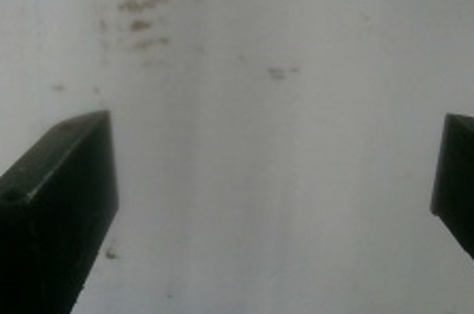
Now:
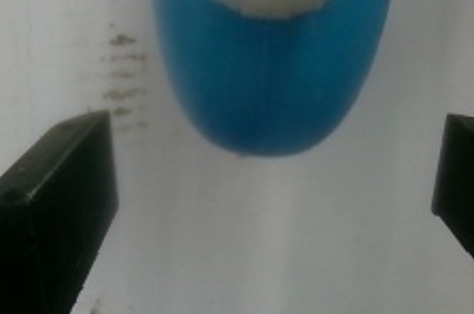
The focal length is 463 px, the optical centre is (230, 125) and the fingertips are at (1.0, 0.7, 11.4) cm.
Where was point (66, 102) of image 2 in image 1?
[77, 18]
